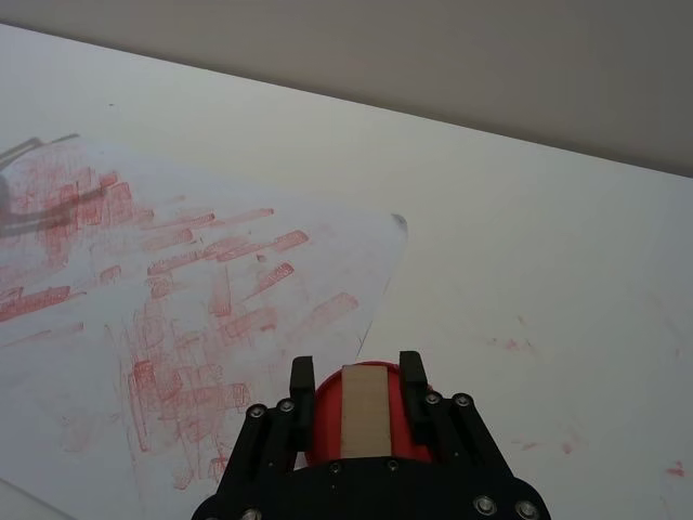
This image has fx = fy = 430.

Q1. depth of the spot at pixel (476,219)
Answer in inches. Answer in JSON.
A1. {"value_in": 10.5}

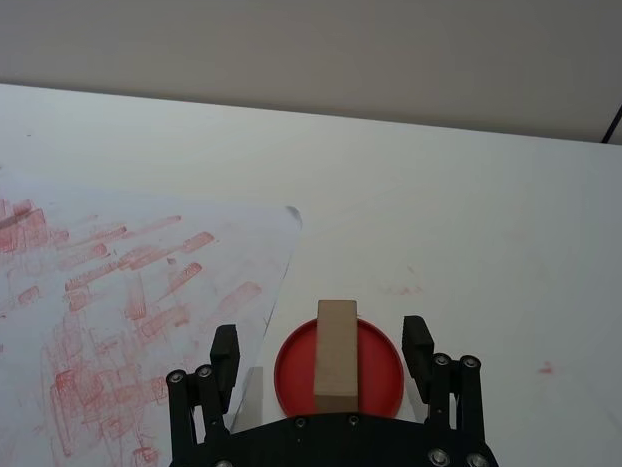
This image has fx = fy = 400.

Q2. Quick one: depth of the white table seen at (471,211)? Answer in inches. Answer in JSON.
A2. {"value_in": 10.8}

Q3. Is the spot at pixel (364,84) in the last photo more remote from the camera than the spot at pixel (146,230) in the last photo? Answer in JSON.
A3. {"value": true}

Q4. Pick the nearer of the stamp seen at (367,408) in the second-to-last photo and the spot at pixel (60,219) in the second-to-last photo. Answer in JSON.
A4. {"value": "stamp seen at (367,408) in the second-to-last photo"}

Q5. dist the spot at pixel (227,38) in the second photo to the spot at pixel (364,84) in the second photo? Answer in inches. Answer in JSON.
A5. {"value_in": 5.0}

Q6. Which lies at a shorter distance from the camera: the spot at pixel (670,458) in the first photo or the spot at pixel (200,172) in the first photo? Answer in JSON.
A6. {"value": "spot at pixel (670,458) in the first photo"}

